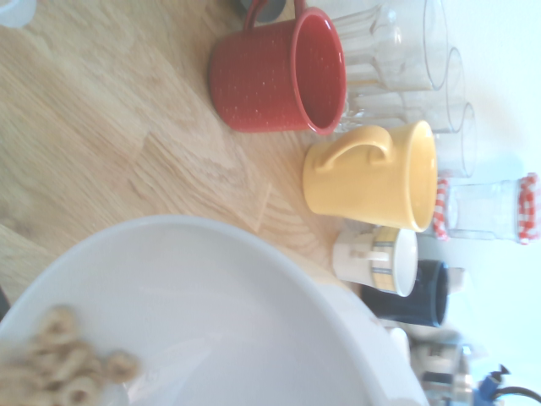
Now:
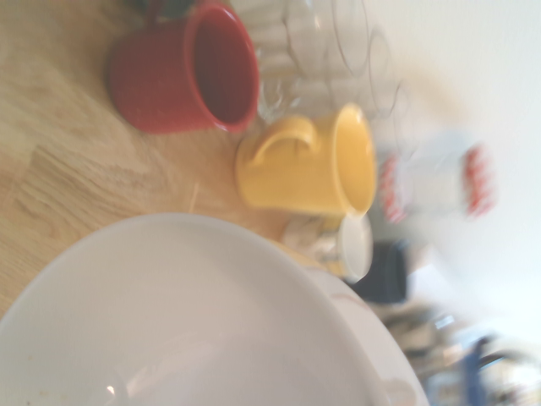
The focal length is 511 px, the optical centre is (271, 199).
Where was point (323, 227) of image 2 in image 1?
[376, 241]
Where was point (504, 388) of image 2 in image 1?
out of view
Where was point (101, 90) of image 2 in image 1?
[203, 86]
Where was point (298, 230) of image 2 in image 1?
[353, 240]
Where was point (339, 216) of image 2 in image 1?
[395, 231]
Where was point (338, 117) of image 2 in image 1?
[414, 130]
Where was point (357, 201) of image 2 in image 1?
[418, 216]
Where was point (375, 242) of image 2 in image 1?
[419, 261]
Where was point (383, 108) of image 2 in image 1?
[448, 128]
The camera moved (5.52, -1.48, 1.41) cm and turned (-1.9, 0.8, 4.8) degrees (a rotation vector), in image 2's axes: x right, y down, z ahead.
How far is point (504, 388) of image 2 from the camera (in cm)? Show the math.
In image 1: out of view, so can't triangulate
Depth by eye ~ 73.9 cm
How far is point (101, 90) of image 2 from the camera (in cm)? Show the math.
In image 1: (203, 86)
Lens distortion: small
With the camera's turn undone = (203, 86) rotated by (1.9, -0.8, -4.8) degrees = (185, 74)
Parallax in x = 185 - 101 = 84 px
Pixels from centre = 185 - 271 = -86 px
Depth = (focal length * move right - pixels from centre * move ahead) / parallax = (511 * 5.52 - (-86) * 1.41) / 84 = (2820.72 - (-121.26)) / 84 = 2941.98 / 84 = 35.0 cm
